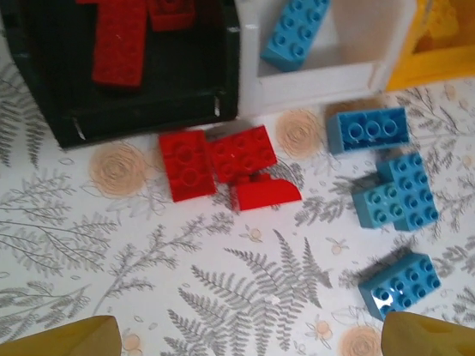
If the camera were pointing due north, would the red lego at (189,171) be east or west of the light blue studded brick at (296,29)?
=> west
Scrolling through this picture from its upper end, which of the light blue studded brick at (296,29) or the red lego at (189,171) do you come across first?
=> the light blue studded brick
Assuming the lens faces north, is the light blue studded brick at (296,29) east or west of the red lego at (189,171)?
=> east
